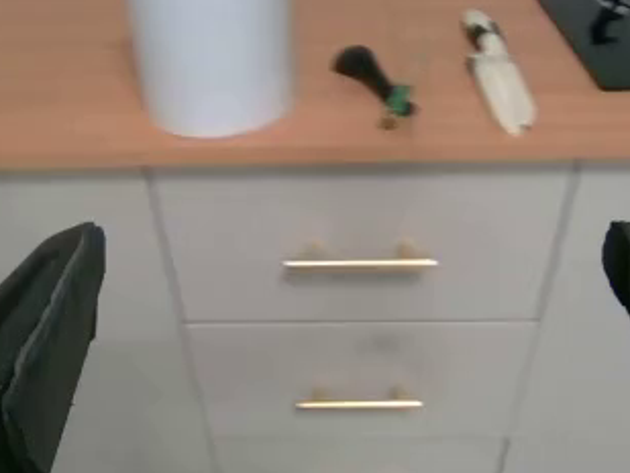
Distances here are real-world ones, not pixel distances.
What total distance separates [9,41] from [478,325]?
2.017 ft

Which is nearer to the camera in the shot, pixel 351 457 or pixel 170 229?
pixel 170 229

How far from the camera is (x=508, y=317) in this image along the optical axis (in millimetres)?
708

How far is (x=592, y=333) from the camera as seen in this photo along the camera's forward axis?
72.5cm

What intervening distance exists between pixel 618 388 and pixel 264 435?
430mm

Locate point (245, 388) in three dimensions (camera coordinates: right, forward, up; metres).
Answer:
(-0.080, 0.779, -0.178)

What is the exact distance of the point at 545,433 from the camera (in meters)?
0.84

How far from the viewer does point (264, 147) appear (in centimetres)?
56.3

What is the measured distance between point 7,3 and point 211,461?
26.18 inches

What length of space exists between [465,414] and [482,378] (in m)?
0.07

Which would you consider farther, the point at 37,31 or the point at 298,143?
the point at 37,31

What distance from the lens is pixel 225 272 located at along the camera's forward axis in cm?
66.5

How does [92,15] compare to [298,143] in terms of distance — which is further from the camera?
[92,15]

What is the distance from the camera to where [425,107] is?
24.21 inches

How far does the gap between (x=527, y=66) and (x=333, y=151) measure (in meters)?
0.25

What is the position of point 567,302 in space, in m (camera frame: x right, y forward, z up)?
(0.262, 0.695, -0.070)

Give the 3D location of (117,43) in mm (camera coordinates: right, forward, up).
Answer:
(-219, 755, 213)

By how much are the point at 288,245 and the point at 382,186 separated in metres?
0.11

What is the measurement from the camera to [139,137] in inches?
22.63

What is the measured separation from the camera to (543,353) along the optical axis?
746mm

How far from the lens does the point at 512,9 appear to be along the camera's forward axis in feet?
2.62
